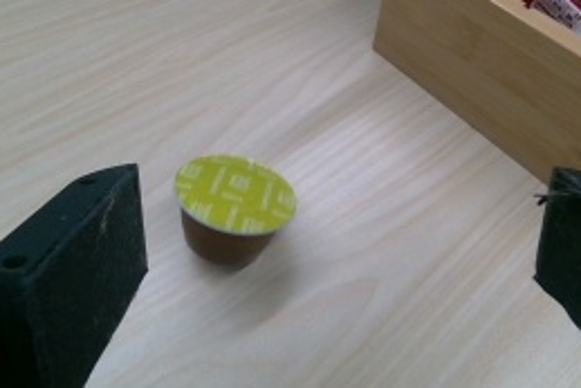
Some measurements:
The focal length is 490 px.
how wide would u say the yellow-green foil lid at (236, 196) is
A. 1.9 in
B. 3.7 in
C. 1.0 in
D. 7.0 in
A.
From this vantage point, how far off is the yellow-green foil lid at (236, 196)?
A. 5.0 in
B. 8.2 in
B.
